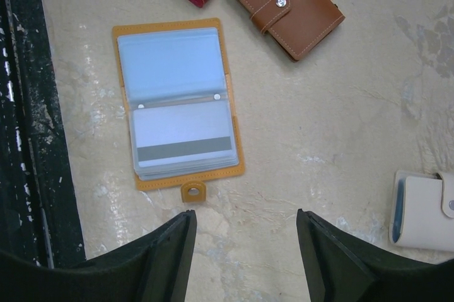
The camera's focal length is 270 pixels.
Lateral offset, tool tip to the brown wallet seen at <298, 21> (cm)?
right 5.2 cm
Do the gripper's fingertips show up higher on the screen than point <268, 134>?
no
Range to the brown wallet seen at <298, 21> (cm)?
26.9 cm
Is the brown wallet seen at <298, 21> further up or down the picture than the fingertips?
up
